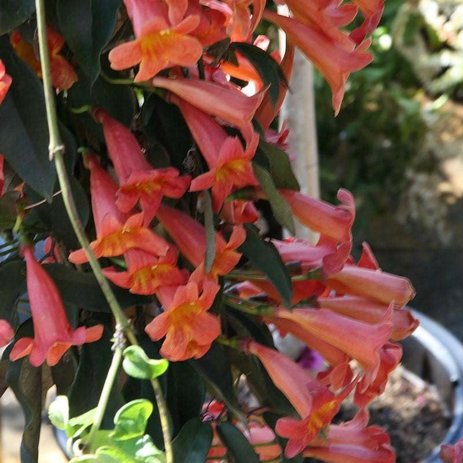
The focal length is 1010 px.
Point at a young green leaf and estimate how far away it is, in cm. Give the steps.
Pixel: (142, 364)
Endpoints: (124, 357), (165, 372)
Apparent size = √((165 − 124)² + (372 − 357)²) = 44 px
Actual size ≈ 1.7 cm
Distance = focal length × actual size ÷ apparent size = 1010 × 1.7 ÷ 44 = 39.0 cm
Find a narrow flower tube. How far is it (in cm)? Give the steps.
Pixel: (48, 320)
Endpoints: (29, 247), (57, 361)
Apparent size = √((57 − 29)² + (361 − 247)²) = 117 px
Actual size ≈ 5.2 cm
Distance = focal length × actual size ÷ apparent size = 1010 × 5.2 ÷ 117 = 44.9 cm
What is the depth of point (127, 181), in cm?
43.2
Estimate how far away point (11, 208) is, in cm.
47.3
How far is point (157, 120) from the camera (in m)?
0.468
